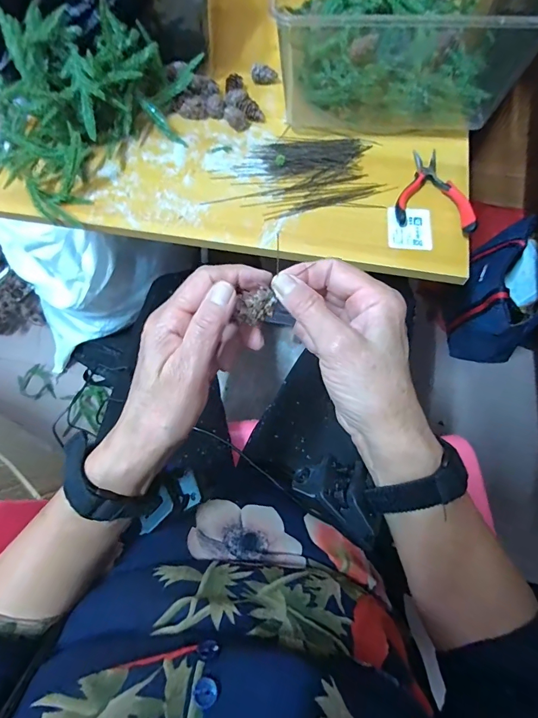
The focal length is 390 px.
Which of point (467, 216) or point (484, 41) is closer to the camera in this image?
point (467, 216)

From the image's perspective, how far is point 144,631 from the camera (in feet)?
0.82

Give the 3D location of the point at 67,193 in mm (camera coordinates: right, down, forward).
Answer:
(-249, -204, 483)

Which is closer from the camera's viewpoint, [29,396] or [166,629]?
[166,629]

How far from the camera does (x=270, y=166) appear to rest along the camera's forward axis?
505 mm

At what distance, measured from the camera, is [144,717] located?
0.18 metres

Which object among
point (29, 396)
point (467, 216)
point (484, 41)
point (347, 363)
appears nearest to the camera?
point (347, 363)

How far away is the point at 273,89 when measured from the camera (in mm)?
557

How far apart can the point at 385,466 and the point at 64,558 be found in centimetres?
22.3

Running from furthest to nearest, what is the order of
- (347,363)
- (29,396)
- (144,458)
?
1. (29,396)
2. (144,458)
3. (347,363)

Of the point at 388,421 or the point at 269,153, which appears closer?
the point at 388,421

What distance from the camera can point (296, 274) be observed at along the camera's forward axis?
25.0cm

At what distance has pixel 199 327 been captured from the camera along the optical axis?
23.0cm

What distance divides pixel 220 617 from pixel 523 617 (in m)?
0.19

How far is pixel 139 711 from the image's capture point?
0.606ft

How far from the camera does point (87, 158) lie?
51.7 centimetres

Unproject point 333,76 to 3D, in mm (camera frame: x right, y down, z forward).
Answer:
(85, -371, 515)

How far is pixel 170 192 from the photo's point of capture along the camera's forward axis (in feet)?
1.62

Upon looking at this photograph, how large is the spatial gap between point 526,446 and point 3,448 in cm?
106.7

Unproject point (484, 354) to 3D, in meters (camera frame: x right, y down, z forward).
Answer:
(0.468, -0.009, 0.852)

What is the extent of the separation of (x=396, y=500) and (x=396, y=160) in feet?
1.44

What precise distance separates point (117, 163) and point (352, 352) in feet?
1.52

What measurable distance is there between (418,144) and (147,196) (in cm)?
35.6
